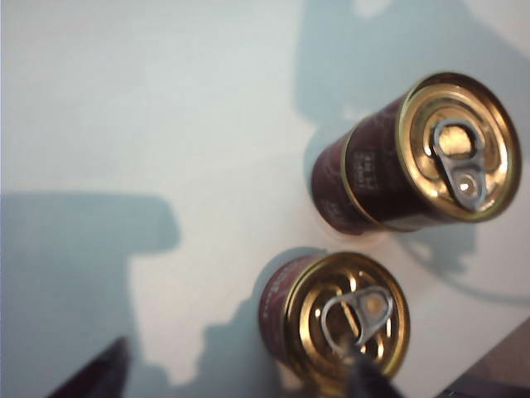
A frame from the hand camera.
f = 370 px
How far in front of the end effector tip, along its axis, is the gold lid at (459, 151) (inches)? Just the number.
2.4

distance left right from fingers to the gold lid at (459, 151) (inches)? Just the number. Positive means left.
-2.9

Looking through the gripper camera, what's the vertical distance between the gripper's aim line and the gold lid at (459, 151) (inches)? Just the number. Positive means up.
+1.2

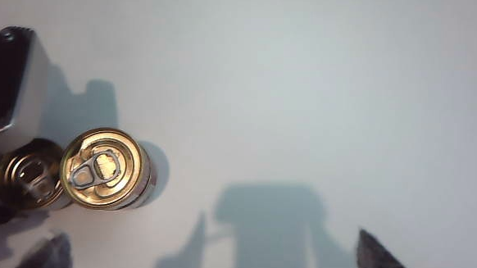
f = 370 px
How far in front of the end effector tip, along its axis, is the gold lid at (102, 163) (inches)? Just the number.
5.0

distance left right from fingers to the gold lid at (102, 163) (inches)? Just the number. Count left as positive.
+3.7

